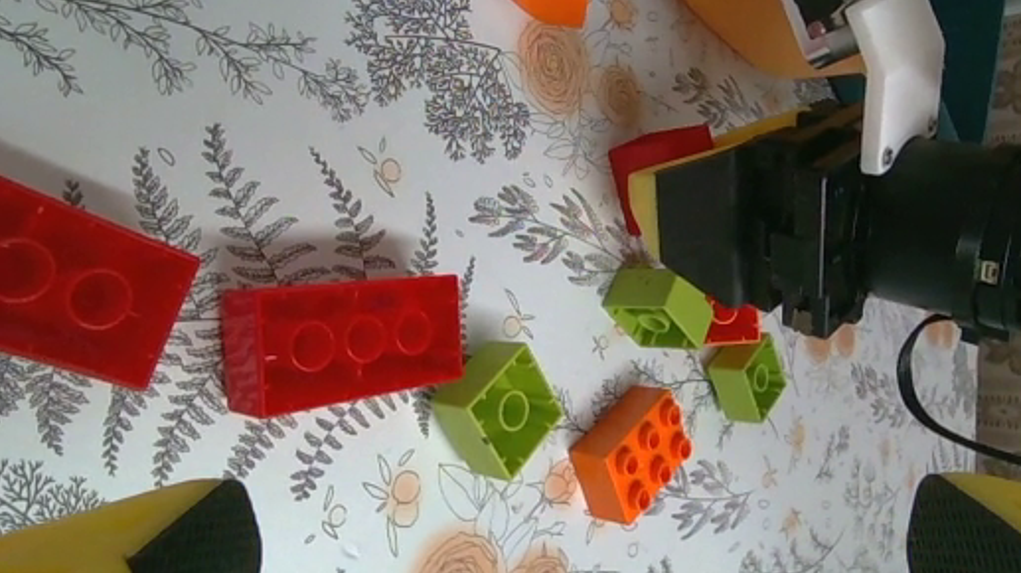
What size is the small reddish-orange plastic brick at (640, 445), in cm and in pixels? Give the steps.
True span ≈ 5.3 cm
Endpoints: (587, 502), (678, 406)
Span in pixels = √((678 - 587)² + (502 - 406)²) = 132 px
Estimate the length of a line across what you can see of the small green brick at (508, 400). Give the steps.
True span ≈ 3.7 cm
Endpoints: (458, 451), (539, 370)
Span in pixels = √((539 - 458)² + (451 - 370)²) = 115 px
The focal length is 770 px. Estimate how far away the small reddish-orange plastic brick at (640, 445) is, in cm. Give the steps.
Distance from the camera = focal length · true span / span in pixels = 770 · 5.3 / 132 = 30.9 cm
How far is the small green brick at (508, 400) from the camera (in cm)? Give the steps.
Distance from the camera = focal length · true span / span in pixels = 770 · 3.7 / 115 = 24.8 cm
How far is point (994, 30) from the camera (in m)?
0.584
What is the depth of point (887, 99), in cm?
22.9
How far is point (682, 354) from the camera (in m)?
0.358
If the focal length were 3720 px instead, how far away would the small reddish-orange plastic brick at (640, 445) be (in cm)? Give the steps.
Distance from the camera = focal length · true span / span in pixels = 3720 · 5.3 / 132 = 149.4 cm
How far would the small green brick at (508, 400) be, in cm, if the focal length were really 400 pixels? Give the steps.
Distance from the camera = focal length · true span / span in pixels = 400 · 3.7 / 115 = 12.9 cm
